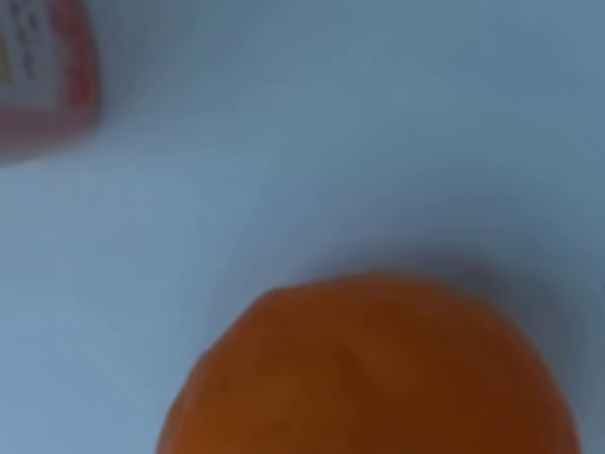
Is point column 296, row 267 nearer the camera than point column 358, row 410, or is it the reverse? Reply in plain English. Pretty sure it's point column 358, row 410.
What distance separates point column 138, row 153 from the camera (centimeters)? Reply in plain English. Depth: 21.6 cm.
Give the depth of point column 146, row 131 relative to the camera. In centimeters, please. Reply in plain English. Maybe 21.6 cm.
